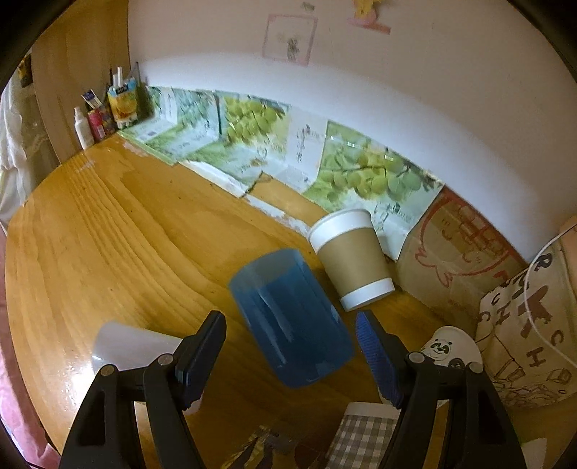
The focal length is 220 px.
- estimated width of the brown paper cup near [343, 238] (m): 0.057
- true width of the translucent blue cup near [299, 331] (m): 0.064
